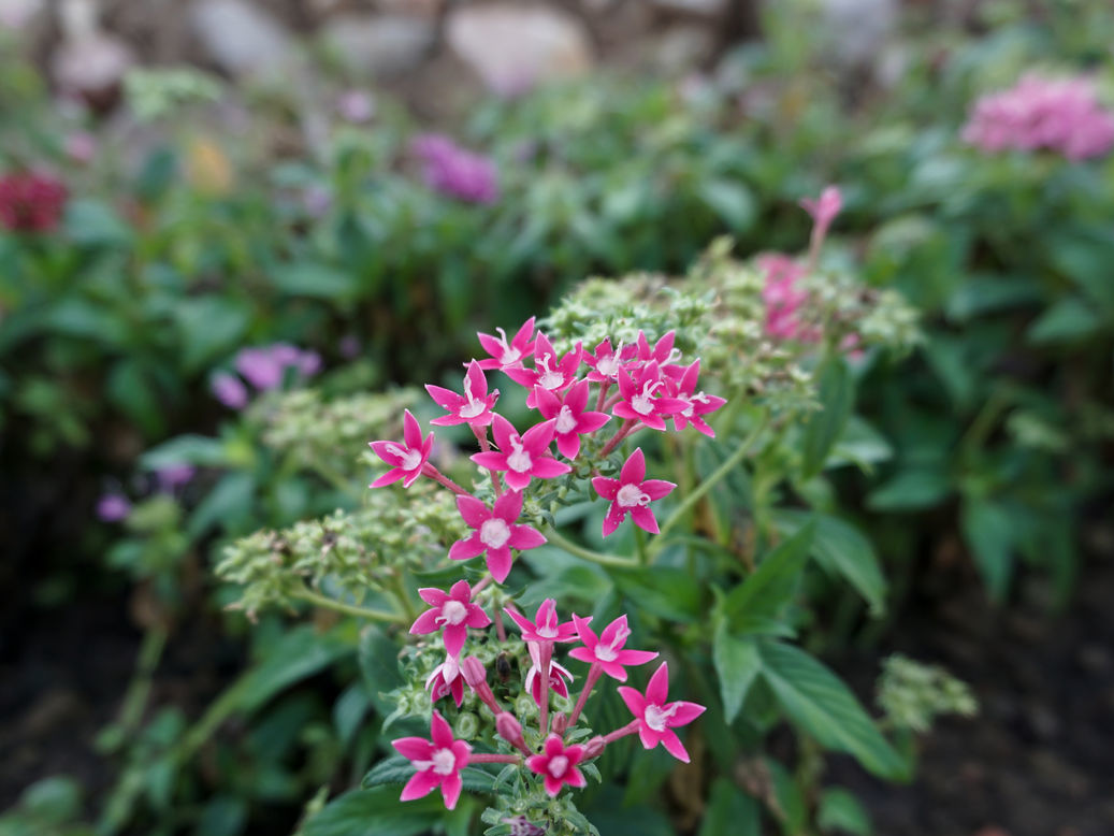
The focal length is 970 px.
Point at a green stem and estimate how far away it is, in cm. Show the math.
Pixel: (705, 489)
Edge pixels: (647, 559), (764, 424)
Apparent size = √((764 - 647)² + (559 - 424)²) = 179 px
Actual size ≈ 3.9 cm
Distance from the camera = focal length × actual size / apparent size = 970 × 3.9 / 179 = 21.1 cm
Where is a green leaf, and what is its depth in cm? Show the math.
Pixel: (826, 709)
Edge pixels: (761, 646), (902, 779)
Apparent size = √((902 - 761)² + (779 - 646)²) = 194 px
Actual size ≈ 4.5 cm
Distance from the camera = focal length × actual size / apparent size = 970 × 4.5 / 194 = 22.5 cm
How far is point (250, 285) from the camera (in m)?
0.424
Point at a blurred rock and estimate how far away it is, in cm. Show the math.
Pixel: (381, 42)
Edge pixels: (327, 39), (435, 43)
Apparent size = √((435 - 327)² + (43 - 39)²) = 108 px
Actual size ≈ 8.9 cm
Distance from the camera = focal length × actual size / apparent size = 970 × 8.9 / 108 = 79.9 cm
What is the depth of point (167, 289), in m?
0.425
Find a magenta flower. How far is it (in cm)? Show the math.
Pixel: (435, 763)
Edge pixels: (436, 714), (446, 807)
Apparent size = √((446 - 436)² + (807 - 714)²) = 94 px
Actual size ≈ 1.6 cm
Distance from the camera = focal length × actual size / apparent size = 970 × 1.6 / 94 = 16.5 cm
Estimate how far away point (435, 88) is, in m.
0.788
